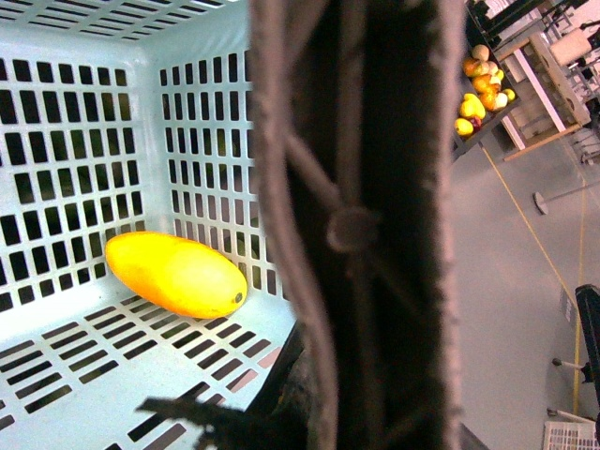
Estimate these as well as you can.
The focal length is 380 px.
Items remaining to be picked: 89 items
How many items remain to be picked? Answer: 89 items
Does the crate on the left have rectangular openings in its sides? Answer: Yes, it does.
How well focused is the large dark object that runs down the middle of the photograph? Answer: It is out of focus.
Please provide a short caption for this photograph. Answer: Yellow oblong item in a slotted crate
What's the z-distance of the spot at 135,56 from the camera? Answer: 0.289 m
Along the viewing direction, how far away is the point near 175,274? Answer: 0.278 m
